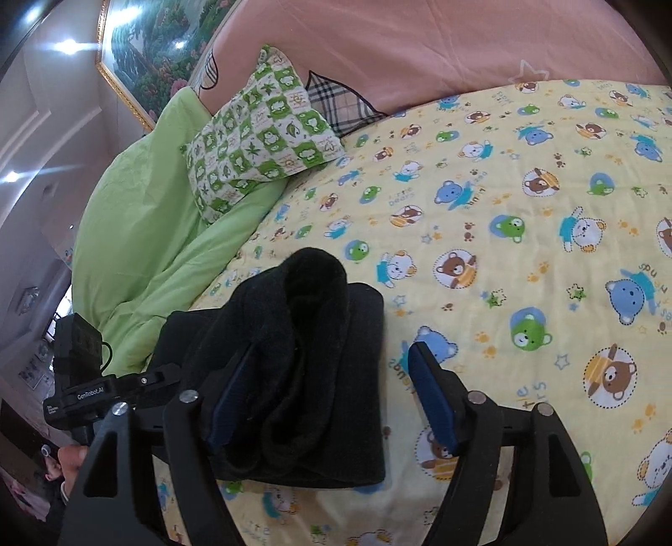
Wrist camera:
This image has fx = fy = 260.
| bed (x, y) | 525,177 |
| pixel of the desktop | no desktop in this image |
| green quilt (x, y) | 139,235 |
